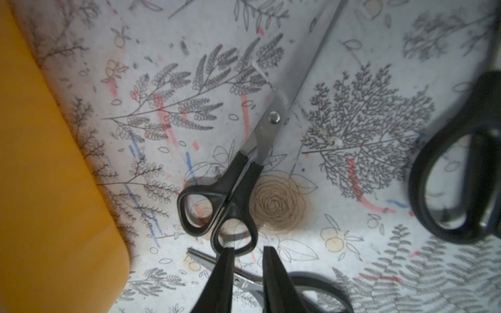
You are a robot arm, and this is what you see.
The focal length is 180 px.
Left or right of the claw is the large all-black steel scissors located at (306, 282)?
Answer:
right
Does the hand's line of travel pass the black scissors located at (228, 196) at a distance of 10 mm or less? (yes/no)
Answer:
No
After a 20 mm push forward along its pointing axis, is the end effector still shy of the large all-black steel scissors located at (306, 282)? (yes/no)
Answer:
No
With 10 mm more along my pointing direction, would I still be short of the black scissors located at (228, 196)? (yes/no)
Answer:
Yes
Which direction, up or down in its own view, must the hand go to point right at the large all-black steel scissors located at (306, 282)?
Answer:
down
